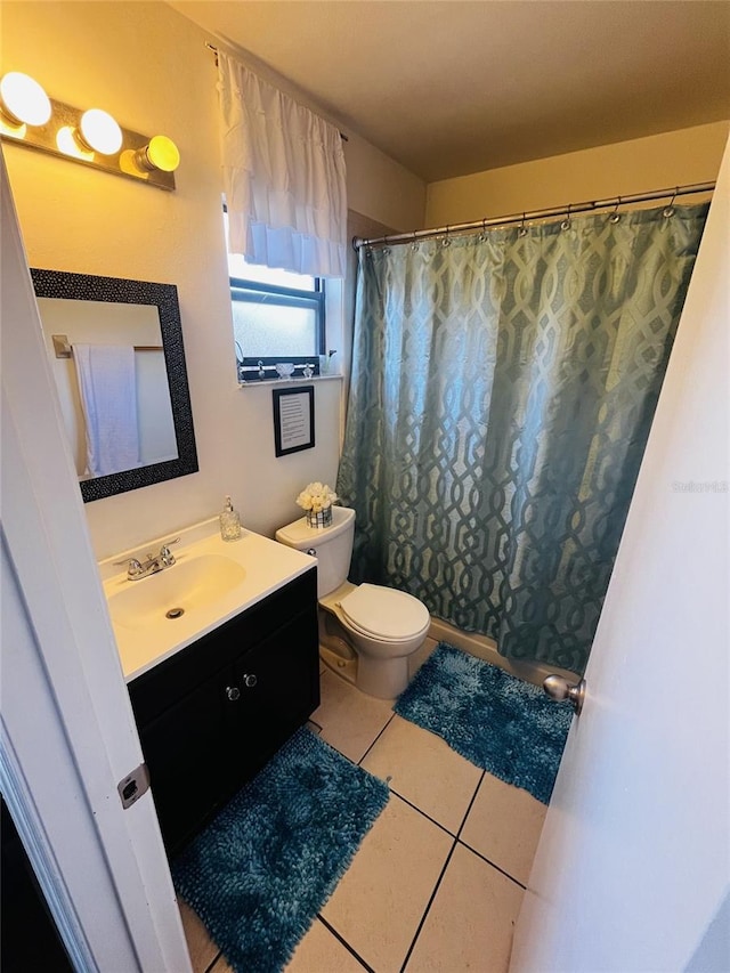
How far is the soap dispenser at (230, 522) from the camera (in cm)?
151.9
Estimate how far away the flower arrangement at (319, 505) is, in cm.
175.5
